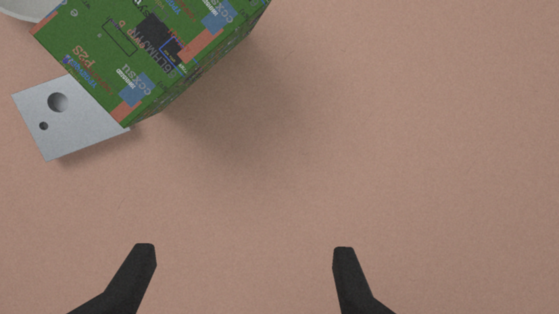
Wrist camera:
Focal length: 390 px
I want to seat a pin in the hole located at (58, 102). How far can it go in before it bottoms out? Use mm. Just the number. 11
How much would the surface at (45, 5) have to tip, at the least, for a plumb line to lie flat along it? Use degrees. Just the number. 44
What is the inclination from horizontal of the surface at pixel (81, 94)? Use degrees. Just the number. 0
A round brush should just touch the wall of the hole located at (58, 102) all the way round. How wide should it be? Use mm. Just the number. 16
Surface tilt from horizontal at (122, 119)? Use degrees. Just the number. 1
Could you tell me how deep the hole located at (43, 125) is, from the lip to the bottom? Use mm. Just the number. 8
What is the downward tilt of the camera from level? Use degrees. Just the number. 76
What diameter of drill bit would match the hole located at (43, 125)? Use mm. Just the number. 7
